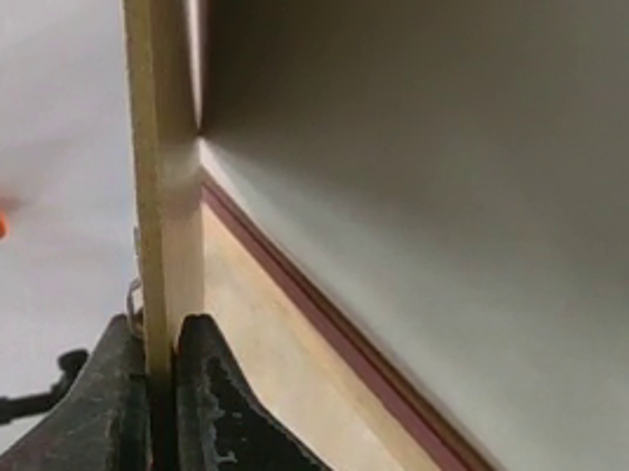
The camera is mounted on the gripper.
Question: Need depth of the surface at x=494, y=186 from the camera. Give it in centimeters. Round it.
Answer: Depth: 29 centimeters.

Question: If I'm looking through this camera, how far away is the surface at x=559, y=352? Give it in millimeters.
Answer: The depth is 275 millimeters.

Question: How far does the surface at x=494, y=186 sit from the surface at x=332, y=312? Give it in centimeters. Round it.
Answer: 14 centimeters

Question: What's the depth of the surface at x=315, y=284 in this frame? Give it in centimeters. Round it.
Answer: The depth is 44 centimeters.

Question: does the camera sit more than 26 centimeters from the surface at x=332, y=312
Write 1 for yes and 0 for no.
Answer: 1

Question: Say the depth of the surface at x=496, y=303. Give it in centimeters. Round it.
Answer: 30 centimeters or so.

